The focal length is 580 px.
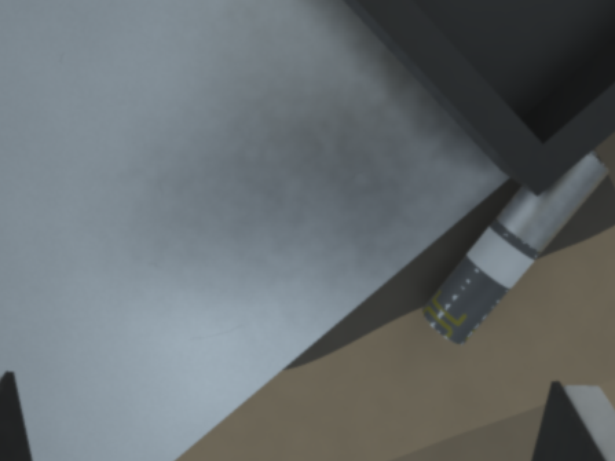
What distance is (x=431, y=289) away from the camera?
0.126 meters

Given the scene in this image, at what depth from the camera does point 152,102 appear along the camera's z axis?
0.378ft

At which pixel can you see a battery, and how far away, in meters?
[508, 251], 0.112 meters

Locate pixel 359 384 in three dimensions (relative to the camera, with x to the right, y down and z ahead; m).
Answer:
(0.012, 0.034, 0.133)

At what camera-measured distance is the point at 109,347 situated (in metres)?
0.132

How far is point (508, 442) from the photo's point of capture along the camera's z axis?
136mm

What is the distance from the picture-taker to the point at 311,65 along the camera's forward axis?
0.112m

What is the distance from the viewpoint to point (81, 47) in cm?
11.2

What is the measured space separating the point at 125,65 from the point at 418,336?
8.4cm

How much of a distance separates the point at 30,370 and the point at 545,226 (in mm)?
115

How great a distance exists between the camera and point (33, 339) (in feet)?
0.434

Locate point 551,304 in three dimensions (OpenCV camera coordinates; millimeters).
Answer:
(51, 15, 126)

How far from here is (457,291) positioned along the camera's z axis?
0.380ft
